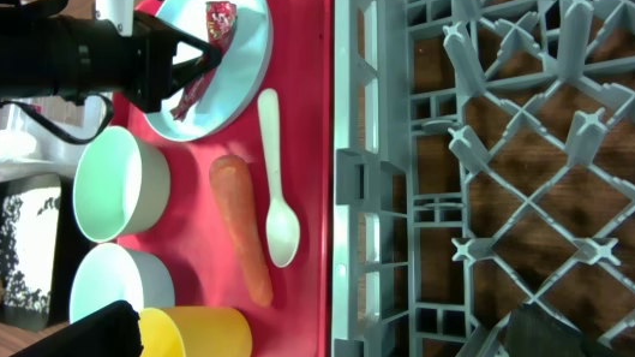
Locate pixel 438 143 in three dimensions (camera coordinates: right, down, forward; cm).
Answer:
(8.5, -2.4, 27.3)

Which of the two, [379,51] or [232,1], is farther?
[232,1]

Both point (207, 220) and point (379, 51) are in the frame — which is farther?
point (207, 220)

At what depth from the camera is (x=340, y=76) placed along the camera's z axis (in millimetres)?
209

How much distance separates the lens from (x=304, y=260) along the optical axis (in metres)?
0.314

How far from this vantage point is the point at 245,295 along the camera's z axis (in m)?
0.341

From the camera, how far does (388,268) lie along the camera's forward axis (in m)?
0.232

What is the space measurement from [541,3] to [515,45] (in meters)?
0.030

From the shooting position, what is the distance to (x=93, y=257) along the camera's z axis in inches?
15.63

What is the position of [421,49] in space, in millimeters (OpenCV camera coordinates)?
(78, -95, 287)

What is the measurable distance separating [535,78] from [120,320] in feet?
0.817

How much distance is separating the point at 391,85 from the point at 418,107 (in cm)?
3.6

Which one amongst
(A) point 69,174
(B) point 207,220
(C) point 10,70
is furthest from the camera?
(A) point 69,174

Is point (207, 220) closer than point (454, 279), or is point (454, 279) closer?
point (454, 279)

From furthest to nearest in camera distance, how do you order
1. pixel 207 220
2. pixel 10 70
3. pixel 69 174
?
pixel 69 174
pixel 207 220
pixel 10 70

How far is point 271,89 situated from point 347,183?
0.564 feet

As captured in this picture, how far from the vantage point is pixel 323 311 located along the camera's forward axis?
28.6 centimetres

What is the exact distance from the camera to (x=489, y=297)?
238 millimetres

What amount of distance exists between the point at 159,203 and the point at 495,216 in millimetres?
315

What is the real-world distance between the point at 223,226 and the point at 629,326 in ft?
0.992

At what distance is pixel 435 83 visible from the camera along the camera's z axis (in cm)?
27.9

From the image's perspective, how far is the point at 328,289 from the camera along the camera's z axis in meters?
0.292

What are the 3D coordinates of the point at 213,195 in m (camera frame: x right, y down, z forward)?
(-0.091, 0.015, 0.341)
